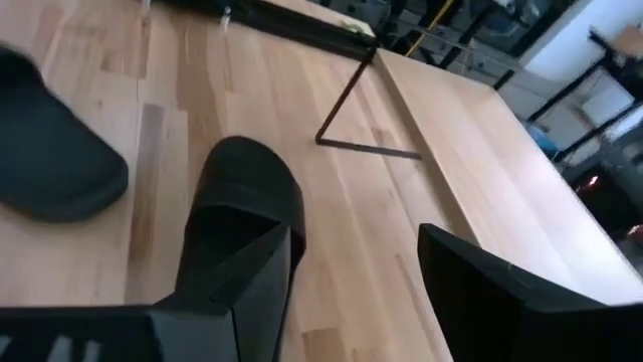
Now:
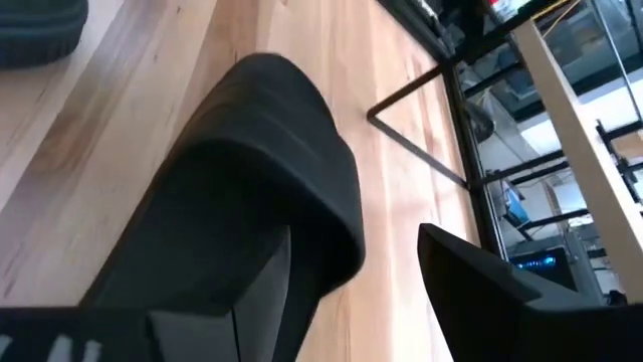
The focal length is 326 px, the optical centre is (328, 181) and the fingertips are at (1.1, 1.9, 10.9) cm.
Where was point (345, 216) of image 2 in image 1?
[297, 230]
